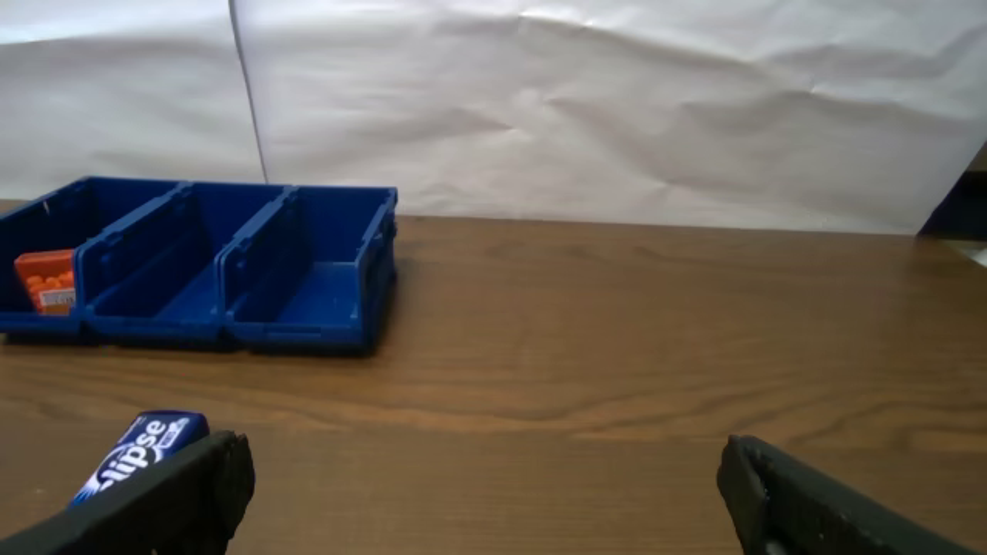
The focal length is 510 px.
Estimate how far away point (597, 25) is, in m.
0.492
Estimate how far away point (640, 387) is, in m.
0.361
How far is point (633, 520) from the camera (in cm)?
26.9
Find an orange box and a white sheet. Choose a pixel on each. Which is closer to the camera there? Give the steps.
Orange box: pixel (47, 272), depth ≈ 37.2 cm
White sheet: pixel (694, 113), depth ≈ 53.1 cm
Depths: 37.2 < 53.1
Closer: orange box
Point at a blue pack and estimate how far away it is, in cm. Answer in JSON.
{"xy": [162, 430], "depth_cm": 28.0}
